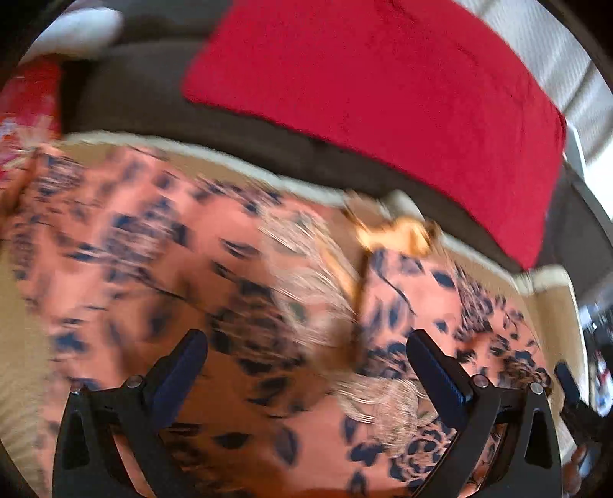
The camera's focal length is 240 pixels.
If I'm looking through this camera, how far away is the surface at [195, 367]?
approximately 0.088 meters

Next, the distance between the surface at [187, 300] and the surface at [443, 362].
approximately 0.148 meters

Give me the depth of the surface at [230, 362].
approximately 0.131 meters

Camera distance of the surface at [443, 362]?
approximately 0.078 meters

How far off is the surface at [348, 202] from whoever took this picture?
approximately 0.273 meters

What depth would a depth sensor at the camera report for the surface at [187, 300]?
approximately 0.140 meters

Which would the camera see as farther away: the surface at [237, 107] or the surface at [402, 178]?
the surface at [402, 178]

